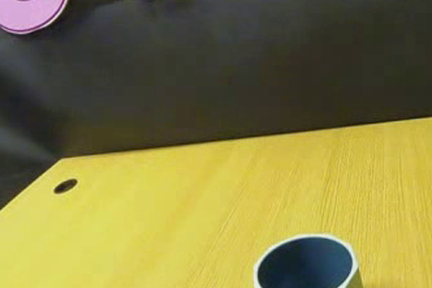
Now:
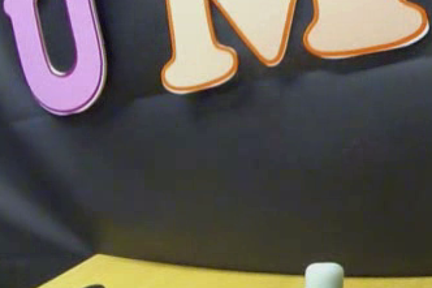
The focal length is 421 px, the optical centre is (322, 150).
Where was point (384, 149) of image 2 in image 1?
[300, 27]
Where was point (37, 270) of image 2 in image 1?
[6, 187]
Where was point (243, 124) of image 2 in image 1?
[189, 15]
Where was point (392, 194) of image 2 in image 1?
[308, 61]
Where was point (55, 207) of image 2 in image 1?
[19, 122]
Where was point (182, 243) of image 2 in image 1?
[141, 126]
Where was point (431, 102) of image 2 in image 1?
out of view
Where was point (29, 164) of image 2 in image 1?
out of view
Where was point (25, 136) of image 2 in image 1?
out of view
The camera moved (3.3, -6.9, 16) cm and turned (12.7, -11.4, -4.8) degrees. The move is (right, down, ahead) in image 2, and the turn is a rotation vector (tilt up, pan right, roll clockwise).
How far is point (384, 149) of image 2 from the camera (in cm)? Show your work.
Same point in image 1: (300, 27)
Lens distortion: too large to triangulate
Estimated depth ≈ 48.9 cm
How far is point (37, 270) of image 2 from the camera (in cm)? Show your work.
Same point in image 1: (6, 187)
Lens distortion: too large to triangulate
Estimated depth ≈ 69.4 cm
